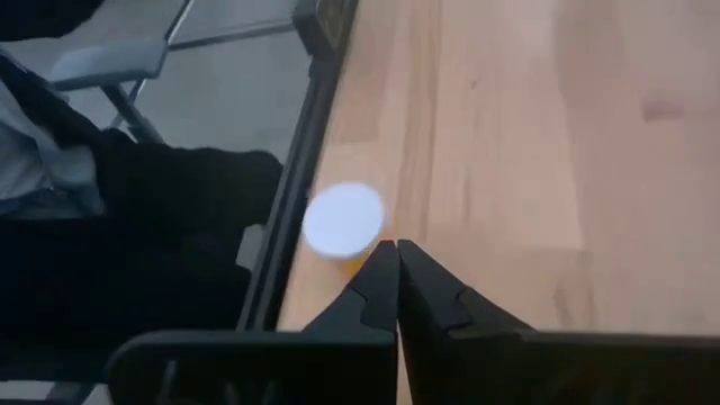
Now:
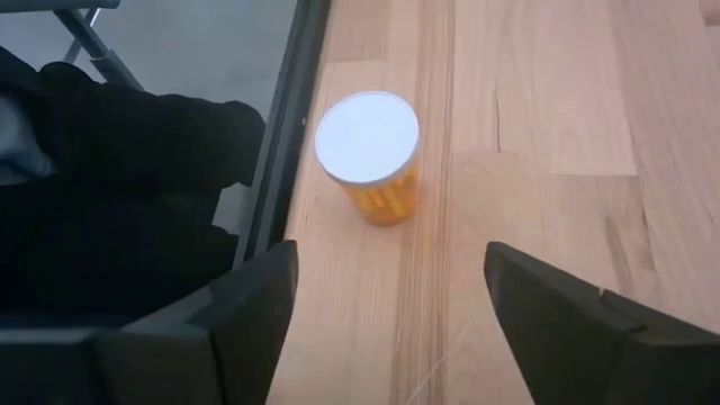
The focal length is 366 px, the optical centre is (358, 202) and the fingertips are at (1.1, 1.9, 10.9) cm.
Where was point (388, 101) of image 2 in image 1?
[362, 193]
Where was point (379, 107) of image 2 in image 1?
[354, 198]
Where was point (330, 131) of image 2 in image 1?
[316, 215]
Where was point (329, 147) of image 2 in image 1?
[314, 227]
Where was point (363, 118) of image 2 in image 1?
[342, 206]
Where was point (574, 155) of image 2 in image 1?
[531, 231]
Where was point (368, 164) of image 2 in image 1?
[343, 243]
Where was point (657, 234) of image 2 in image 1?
[601, 306]
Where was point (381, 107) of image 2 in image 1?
[356, 199]
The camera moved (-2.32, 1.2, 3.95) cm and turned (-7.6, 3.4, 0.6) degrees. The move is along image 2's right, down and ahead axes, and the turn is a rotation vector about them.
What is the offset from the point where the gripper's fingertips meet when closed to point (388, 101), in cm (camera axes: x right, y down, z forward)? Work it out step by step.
Match in image 1: (362, 193)
Lens distortion: small
Without the rotation = (362, 193) rotated by (7.6, -3.4, -0.6) degrees = (340, 144)
Parallax in x = 340 - 388 = -48 px
Pixels from centre = 340 - 358 = -18 px
Depth = (focal length * move right - pixels from centre * move ahead) / parallax = (366 * (-2.32) - (-18) * 3.95) / (-48) = (-849.12 - (-71.1)) / (-48) = -778.02 / (-48) = 16.2 cm
Right of the camera = (x - centre x) * depth / focal length = (388 - 358) * 16.2 / 366 = 1.3 cm
Down from the camera = (y - centre y) * depth / focal length = (101 - 202) * 16.2 / 366 = -4.5 cm
Offset = (right, down, depth) - fingertips = (1.3, -4.5, 16.2) - (1.1, 1.9, 10.9) = (0.2, -6.4, 5.3) cm
Between the fingers? no
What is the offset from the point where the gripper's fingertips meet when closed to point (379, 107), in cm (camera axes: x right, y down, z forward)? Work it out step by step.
Match in image 1: (354, 198)
Lens distortion: small
Without the rotation = (354, 198) rotated by (7.6, -3.4, -0.6) degrees = (332, 149)
Parallax in x = 332 - 379 = -47 px
Pixels from centre = 332 - 358 = -26 px
Depth = (focal length * move right - pixels from centre * move ahead) / parallax = (366 * (-2.32) - (-26) * 3.95) / (-47) = (-849.12 - (-102.7)) / (-47) = -746.42 / (-47) = 15.9 cm
Right of the camera = (x - centre x) * depth / focal length = (379 - 358) * 15.9 / 366 = 0.9 cm
Down from the camera = (y - centre y) * depth / focal length = (107 - 202) * 15.9 / 366 = -4.1 cm
Offset = (right, down, depth) - fingertips = (0.9, -4.1, 15.9) - (1.1, 1.9, 10.9) = (-0.2, -6.0, 5.0) cm
Between the fingers? no
